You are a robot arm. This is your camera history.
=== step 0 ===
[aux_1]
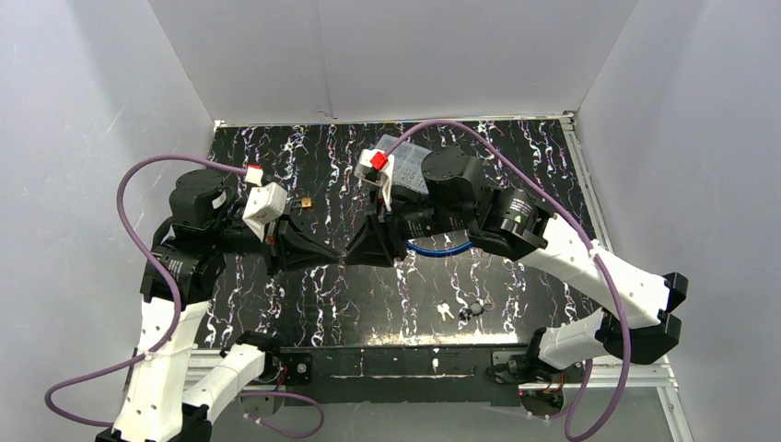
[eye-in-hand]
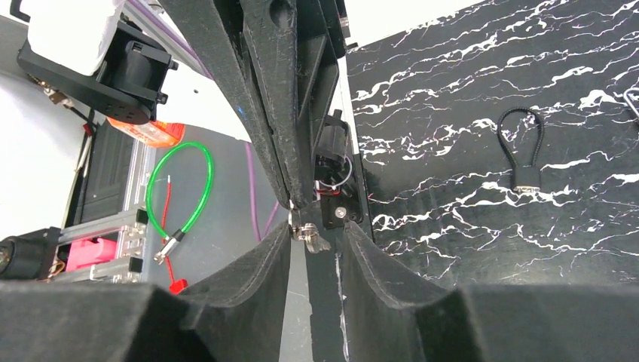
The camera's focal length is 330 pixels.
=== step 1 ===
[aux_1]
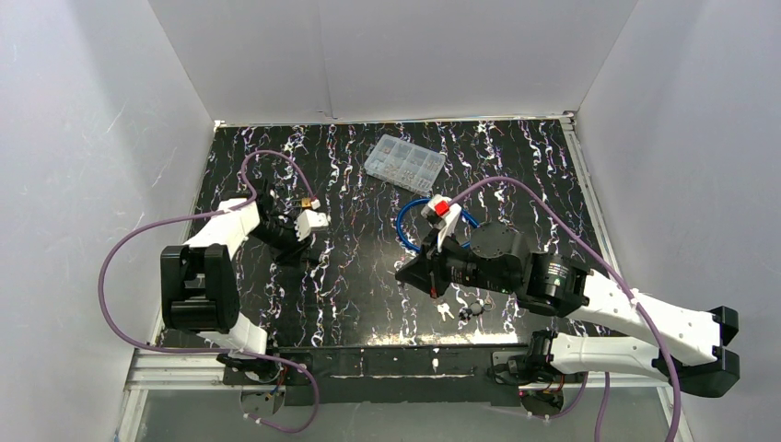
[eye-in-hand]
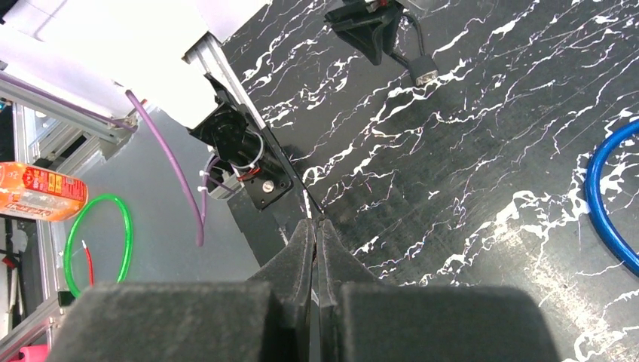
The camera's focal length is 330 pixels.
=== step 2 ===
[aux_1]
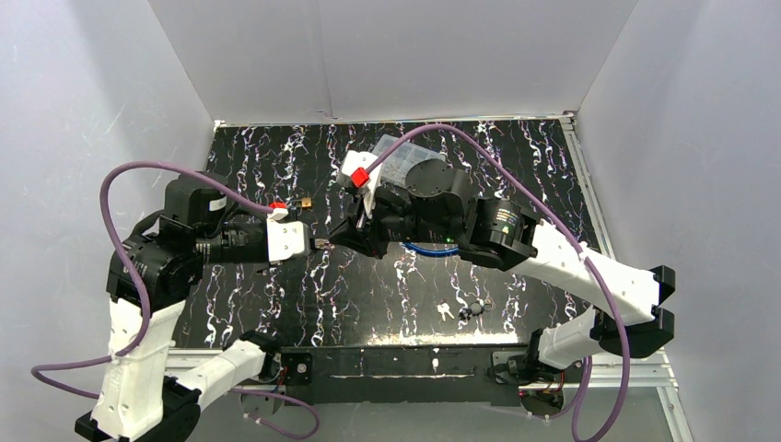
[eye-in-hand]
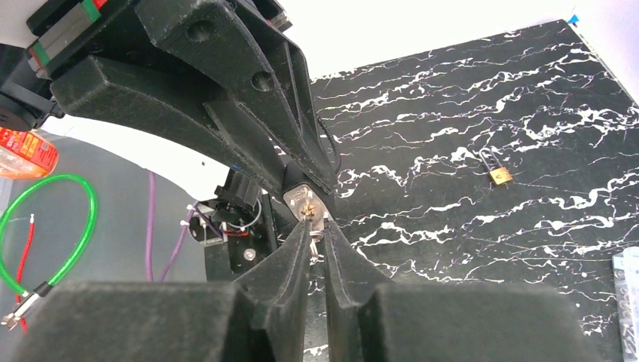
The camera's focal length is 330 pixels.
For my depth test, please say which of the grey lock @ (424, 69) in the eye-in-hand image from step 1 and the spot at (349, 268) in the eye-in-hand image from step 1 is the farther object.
The grey lock @ (424, 69) in the eye-in-hand image from step 1, by depth.
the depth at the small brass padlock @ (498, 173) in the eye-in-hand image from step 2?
56.2 centimetres from the camera.
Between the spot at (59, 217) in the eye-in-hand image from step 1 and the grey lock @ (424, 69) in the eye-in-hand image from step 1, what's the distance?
About 75.3 centimetres, straight-line.
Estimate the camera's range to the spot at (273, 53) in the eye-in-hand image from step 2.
15.6 centimetres, roughly.
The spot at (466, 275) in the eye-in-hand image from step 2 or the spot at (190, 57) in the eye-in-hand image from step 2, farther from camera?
The spot at (466, 275) in the eye-in-hand image from step 2 is the farther one.
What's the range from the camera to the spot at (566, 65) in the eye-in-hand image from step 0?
It's roughly 50.3 centimetres from the lens.
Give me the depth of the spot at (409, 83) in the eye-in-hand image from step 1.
The camera is 46.3 centimetres from the spot at (409, 83) in the eye-in-hand image from step 1.
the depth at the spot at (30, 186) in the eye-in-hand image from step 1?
Roughly 59.1 centimetres from the viewpoint.
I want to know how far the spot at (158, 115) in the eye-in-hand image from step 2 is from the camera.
Depth: 12.2 centimetres.
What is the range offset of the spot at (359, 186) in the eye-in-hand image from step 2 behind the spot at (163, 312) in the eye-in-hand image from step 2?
The gap is 54.9 centimetres.
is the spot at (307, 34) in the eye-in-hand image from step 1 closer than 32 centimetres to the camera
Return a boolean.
False
